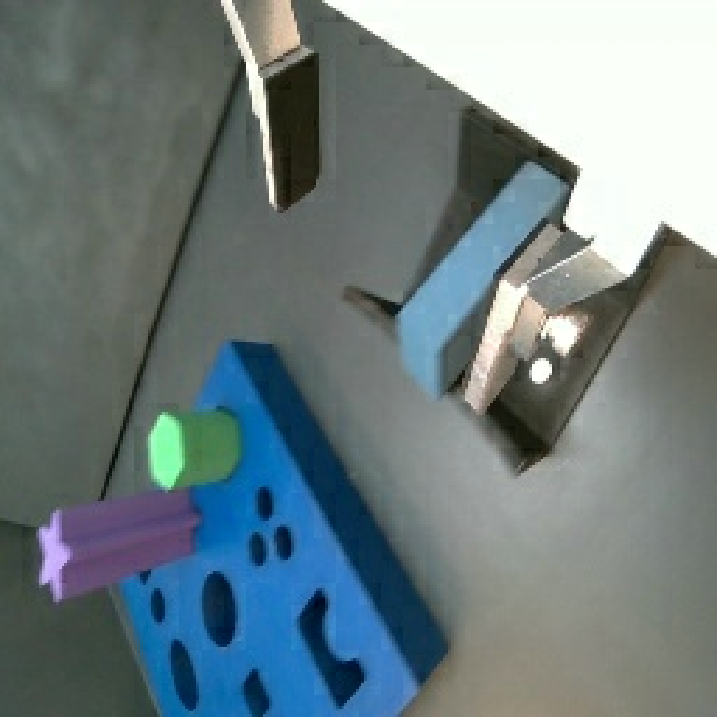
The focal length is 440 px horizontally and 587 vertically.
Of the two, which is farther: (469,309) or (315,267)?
(315,267)

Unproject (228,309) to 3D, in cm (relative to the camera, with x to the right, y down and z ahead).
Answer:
(-11.7, -3.8, 42.2)

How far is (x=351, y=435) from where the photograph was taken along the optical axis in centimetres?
33.8

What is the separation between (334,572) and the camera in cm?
28.2

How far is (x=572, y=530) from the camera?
25.1 cm

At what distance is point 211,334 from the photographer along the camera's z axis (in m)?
0.435

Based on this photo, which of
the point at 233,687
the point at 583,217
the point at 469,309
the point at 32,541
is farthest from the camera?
the point at 32,541

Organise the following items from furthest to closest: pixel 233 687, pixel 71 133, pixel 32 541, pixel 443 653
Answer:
1. pixel 32 541
2. pixel 71 133
3. pixel 233 687
4. pixel 443 653

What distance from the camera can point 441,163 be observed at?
0.305m

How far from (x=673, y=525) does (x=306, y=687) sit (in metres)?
0.231

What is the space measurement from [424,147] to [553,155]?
8.8 cm

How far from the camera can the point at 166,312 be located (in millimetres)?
477

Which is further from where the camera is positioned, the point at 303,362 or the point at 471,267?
the point at 303,362

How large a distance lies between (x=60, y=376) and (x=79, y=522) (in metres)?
0.242

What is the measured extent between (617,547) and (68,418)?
535 millimetres

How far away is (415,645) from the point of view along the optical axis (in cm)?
26.9

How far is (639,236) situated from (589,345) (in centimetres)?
17.5

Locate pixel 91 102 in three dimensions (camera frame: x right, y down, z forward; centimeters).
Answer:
(-24.2, -18.2, 40.5)

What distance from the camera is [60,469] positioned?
511 mm

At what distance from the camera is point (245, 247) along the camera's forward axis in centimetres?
41.2

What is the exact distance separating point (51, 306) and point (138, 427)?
130 millimetres

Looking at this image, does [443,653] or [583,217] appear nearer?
[583,217]

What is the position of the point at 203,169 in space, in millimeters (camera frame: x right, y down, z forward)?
(-148, -145, 440)
